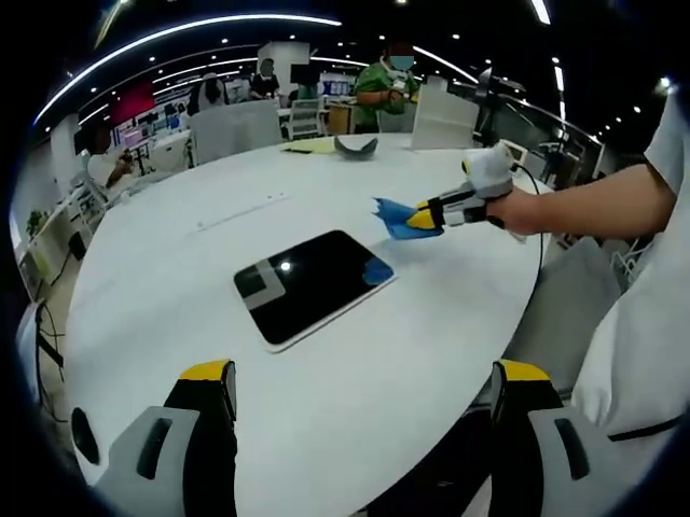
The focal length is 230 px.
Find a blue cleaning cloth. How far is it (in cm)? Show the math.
Pixel: (394, 214)
Opposite edges: (400, 239), (411, 208)
Span in the image = √((411 - 400)² + (239 - 208)²) = 33 px
True span ≈ 5.4 cm
Depth = focal length · true span / span in the image = 230 · 5.4 / 33 = 37.6 cm
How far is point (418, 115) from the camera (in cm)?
93.7
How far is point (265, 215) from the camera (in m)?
0.49
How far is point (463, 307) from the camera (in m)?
0.34
